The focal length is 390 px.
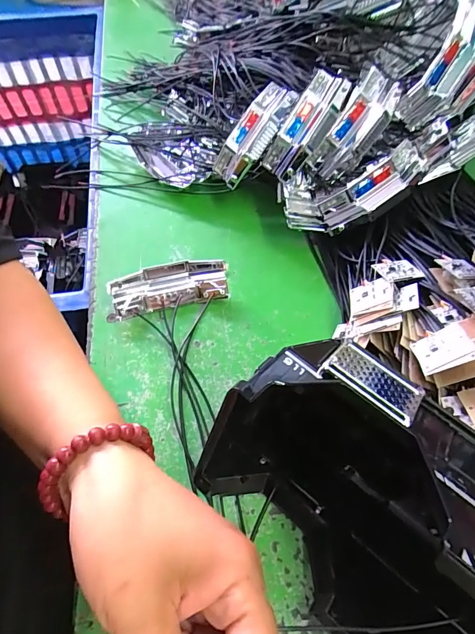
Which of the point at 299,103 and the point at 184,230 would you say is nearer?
the point at 299,103

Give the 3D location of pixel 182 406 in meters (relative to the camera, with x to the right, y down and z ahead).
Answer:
(-0.041, 0.067, 0.295)

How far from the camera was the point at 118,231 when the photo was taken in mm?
386

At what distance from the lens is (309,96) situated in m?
0.337

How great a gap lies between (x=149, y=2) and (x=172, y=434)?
0.741 m

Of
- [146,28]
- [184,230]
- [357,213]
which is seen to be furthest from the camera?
[146,28]

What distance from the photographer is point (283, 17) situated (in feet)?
1.295

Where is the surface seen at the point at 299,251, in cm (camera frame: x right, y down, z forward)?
(6.0, -6.4, 37.8)

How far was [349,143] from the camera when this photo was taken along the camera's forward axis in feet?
1.114

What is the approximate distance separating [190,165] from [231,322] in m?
0.187

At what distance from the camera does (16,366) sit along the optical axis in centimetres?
21.2

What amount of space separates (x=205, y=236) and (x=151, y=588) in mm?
300

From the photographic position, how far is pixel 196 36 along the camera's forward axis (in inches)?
20.15

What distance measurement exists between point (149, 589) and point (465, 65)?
423 mm

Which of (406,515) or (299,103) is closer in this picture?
(406,515)

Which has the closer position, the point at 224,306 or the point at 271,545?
the point at 271,545

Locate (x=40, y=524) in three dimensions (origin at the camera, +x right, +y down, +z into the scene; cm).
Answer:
(-12.8, 13.5, 25.3)

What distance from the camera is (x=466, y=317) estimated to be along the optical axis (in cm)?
27.0

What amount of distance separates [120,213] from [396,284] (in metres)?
0.274

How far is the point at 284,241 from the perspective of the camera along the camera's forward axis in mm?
386

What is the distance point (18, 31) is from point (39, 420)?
2.655 ft

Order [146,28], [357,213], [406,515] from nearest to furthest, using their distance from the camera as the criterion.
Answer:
[406,515]
[357,213]
[146,28]

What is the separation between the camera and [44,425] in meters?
0.194
